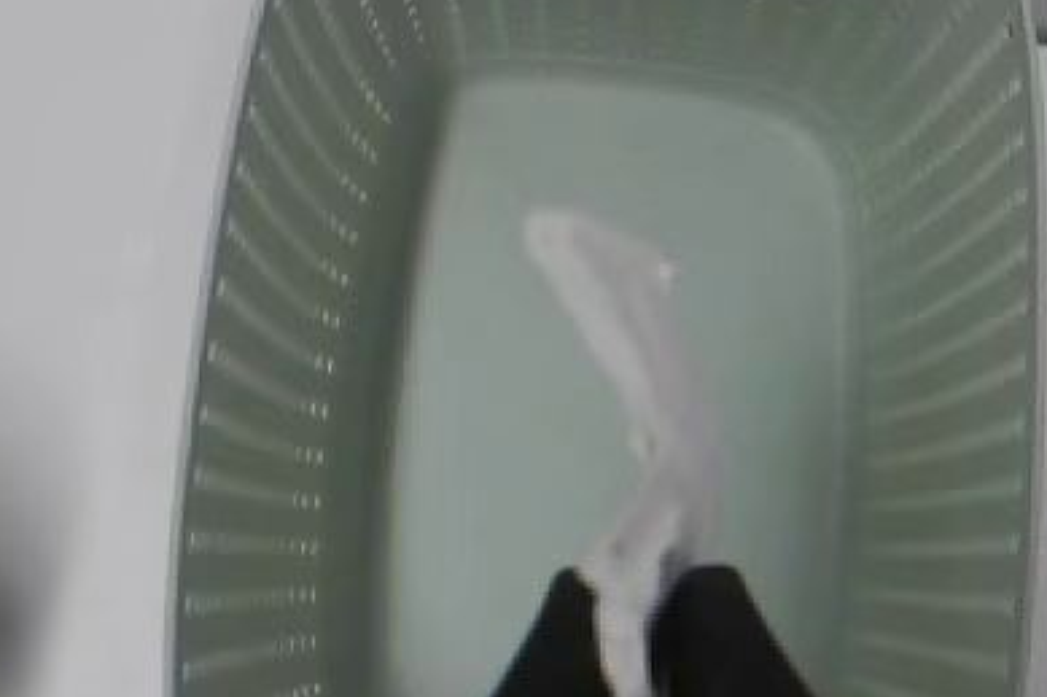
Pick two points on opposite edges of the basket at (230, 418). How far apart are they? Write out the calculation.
Physical size: about 16.4 cm
Opposite edges: (192, 361), (1037, 361)
Size in pixels = 1037 - 192 = 845 px
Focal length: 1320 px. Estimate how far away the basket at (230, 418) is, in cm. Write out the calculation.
Depth = focal length * physical size / size in pixels = 1320 * 16.4 / 845 = 25.6 cm
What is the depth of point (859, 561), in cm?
31.8
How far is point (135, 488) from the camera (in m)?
0.30
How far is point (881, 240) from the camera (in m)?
0.33
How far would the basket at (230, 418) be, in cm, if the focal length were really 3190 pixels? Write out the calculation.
Depth = focal length * physical size / size in pixels = 3190 * 16.4 / 845 = 61.9 cm
